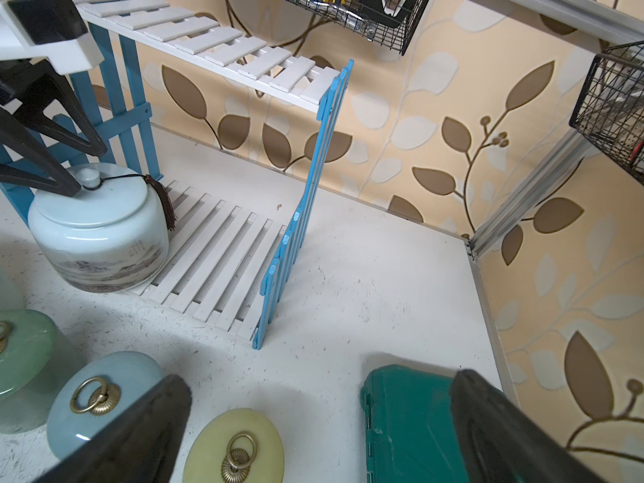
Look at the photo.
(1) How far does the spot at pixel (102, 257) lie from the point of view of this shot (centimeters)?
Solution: 28 cm
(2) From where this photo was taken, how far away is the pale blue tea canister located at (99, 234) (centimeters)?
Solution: 28 cm
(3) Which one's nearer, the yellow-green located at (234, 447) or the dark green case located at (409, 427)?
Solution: the yellow-green
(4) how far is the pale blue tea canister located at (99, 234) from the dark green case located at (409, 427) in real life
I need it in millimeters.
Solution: 387 mm
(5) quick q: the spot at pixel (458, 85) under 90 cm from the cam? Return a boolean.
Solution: true
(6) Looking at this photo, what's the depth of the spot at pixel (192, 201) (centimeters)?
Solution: 50 cm
